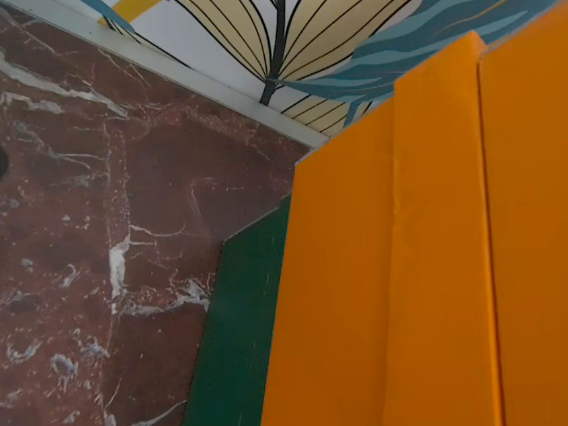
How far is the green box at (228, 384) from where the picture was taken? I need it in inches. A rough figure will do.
11

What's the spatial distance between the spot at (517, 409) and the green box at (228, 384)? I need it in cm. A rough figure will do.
19

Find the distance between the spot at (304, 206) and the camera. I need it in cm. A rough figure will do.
25

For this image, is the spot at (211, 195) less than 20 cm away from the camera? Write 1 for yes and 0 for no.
0

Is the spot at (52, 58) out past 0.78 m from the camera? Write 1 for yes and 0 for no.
0

